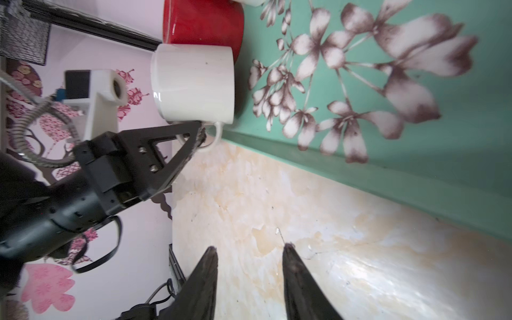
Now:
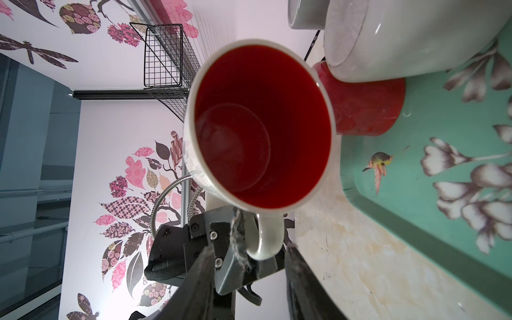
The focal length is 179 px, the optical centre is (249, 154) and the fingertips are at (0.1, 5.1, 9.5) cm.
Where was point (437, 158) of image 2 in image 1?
[254, 74]
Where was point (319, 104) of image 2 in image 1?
out of view
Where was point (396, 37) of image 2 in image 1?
out of view
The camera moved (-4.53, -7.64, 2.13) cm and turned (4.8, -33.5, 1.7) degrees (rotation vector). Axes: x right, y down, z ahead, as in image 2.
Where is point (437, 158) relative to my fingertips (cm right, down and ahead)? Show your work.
Match in image 1: (254, 74)
Lens distortion: small, but non-square pixels can throw off triangulation
Estimated depth ≈ 15.9 cm
Right of the camera = (x − centre x) × depth / focal length = (437 − 249) × 15.9 / 179 = 16.7 cm
Down from the camera = (y − centre y) × depth / focal length = (158 − 154) × 15.9 / 179 = 0.4 cm
From the fingertips = (right, down, depth) − fingertips = (16.7, 0.4, 15.9) − (0.1, 5.1, 9.5) = (16.6, -4.7, 6.4) cm
Between the fingers? no
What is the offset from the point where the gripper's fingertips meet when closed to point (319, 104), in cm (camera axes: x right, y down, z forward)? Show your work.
Match in image 1: out of view, so can't triangulate
Estimated depth ≈ 10.1 cm
Right of the camera ≈ 4.0 cm
Down from the camera ≈ -2.6 cm
From the fingertips = (right, down, depth) − fingertips = (4.0, -2.6, 10.1) − (0.1, 5.1, 9.5) = (3.9, -7.7, 0.6) cm
Between the fingers? no
